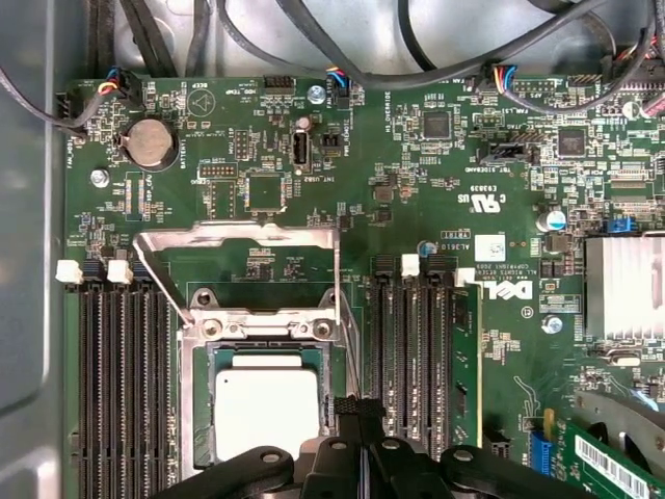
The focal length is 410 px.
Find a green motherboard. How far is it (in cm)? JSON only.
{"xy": [453, 177], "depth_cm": 17.7}
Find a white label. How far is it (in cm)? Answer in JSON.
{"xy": [490, 246], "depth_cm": 17.6}
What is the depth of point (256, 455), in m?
0.103
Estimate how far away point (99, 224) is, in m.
0.179
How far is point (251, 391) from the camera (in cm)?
16.8
